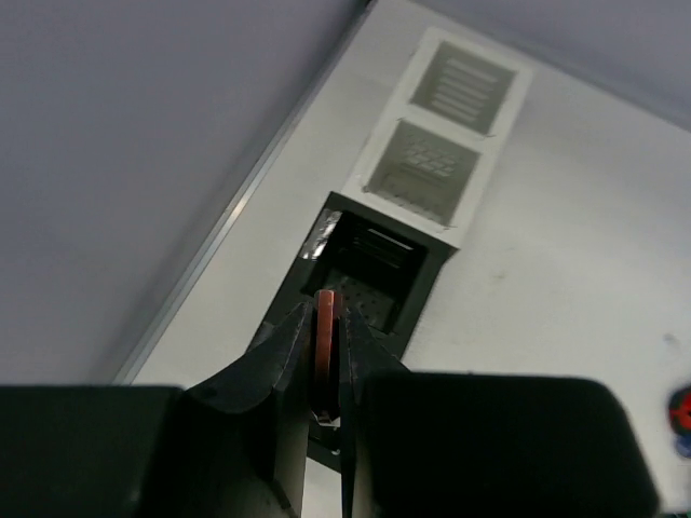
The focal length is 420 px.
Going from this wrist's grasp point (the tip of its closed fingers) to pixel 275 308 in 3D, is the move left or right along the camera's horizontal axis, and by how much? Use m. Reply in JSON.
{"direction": "left", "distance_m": 0.043}

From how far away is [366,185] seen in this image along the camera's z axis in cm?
34.5

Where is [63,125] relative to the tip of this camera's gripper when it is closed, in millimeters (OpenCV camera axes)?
(-160, -100, 98)

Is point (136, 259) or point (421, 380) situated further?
point (136, 259)

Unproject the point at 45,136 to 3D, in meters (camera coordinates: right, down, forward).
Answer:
(-0.170, -0.074, 0.241)

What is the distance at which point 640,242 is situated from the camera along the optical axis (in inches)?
18.74

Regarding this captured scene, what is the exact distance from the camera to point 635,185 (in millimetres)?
495

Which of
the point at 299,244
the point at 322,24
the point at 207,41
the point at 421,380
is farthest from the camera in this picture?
the point at 322,24

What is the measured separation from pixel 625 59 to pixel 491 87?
230mm

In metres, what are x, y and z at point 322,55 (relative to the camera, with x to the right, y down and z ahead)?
(-0.024, -0.273, 0.547)

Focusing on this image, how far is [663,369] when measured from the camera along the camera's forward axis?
44.0 cm

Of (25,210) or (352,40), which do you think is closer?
(25,210)

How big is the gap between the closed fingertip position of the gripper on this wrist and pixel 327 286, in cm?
27.5

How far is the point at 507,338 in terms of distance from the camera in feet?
1.459

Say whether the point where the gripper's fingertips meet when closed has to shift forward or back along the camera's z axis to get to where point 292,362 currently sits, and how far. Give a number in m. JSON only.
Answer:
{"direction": "back", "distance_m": 0.057}

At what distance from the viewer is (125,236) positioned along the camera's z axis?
1.181 ft

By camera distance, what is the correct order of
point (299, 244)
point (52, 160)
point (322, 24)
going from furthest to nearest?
1. point (322, 24)
2. point (299, 244)
3. point (52, 160)

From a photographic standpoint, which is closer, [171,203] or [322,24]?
[171,203]

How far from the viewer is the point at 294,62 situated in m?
0.490

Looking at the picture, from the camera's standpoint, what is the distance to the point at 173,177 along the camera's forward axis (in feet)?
1.253

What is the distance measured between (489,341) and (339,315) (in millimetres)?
361

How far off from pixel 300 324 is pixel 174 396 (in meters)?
0.082

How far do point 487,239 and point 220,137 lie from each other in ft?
1.004

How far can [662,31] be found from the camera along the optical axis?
0.450 meters

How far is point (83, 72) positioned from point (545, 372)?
468 millimetres

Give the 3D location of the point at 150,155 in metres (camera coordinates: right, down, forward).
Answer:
(-0.153, -0.088, 0.337)

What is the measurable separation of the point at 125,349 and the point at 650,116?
67.7 cm
